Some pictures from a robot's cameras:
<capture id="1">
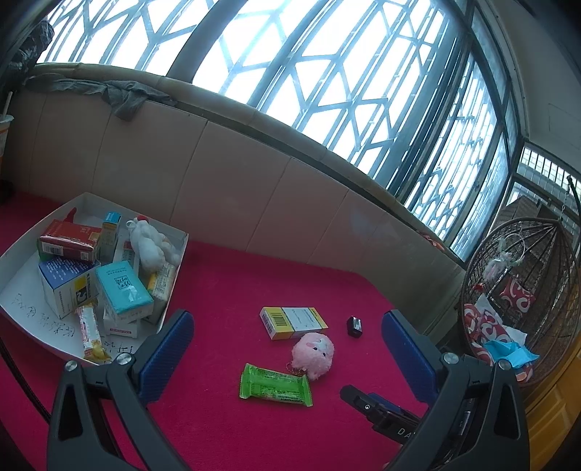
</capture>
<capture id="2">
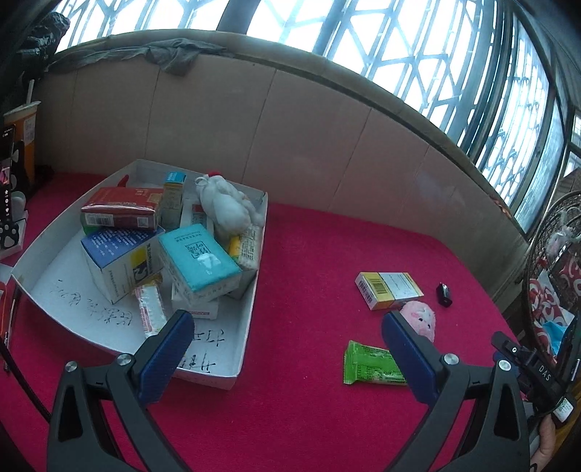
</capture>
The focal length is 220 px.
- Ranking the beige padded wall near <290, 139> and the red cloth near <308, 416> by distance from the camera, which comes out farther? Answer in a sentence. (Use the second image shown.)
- Checking the beige padded wall near <290, 139> against the red cloth near <308, 416>, the farther from the camera turns out to be the beige padded wall.
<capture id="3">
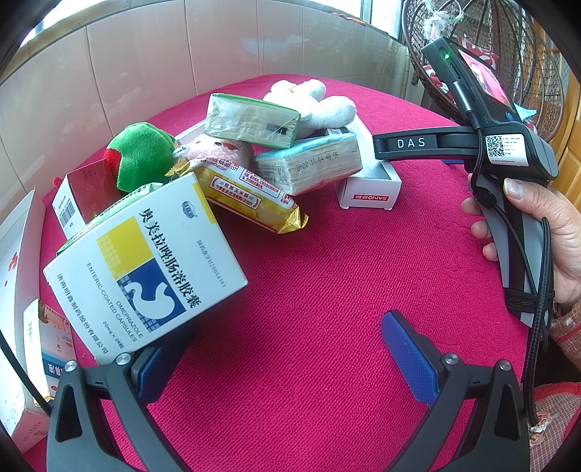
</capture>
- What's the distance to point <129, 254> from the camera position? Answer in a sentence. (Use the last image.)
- The estimated depth of point <129, 254> from the camera is 6.4 centimeters.
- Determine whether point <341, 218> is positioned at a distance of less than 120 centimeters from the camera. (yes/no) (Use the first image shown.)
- yes
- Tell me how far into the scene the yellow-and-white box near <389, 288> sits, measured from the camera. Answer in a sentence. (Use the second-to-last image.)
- The depth of the yellow-and-white box near <389, 288> is 30.0 centimeters.
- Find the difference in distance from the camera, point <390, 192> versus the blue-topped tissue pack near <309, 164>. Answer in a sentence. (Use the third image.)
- Along the optical axis, point <390, 192> is offset behind the blue-topped tissue pack near <309, 164> by 3.7 centimeters.
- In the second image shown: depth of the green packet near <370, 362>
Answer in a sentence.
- The z-distance from the camera to the green packet near <370, 362> is 20.4 centimeters.
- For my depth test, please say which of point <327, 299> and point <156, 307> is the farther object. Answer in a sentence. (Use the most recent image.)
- Between point <327, 299> and point <156, 307>, the more distant from the lens is point <327, 299>.
